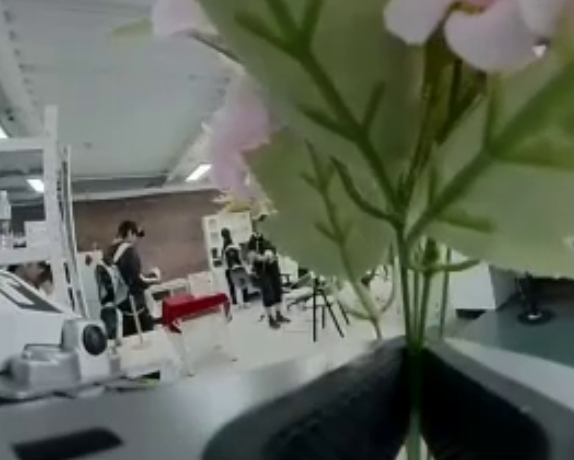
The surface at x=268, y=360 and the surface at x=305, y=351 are forty-two centimetres apart.
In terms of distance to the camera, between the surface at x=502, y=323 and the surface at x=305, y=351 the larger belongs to the surface at x=305, y=351.
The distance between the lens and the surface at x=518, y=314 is two hundred thirty-two centimetres.
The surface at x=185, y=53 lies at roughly two hundred seventy-four centimetres from the camera.
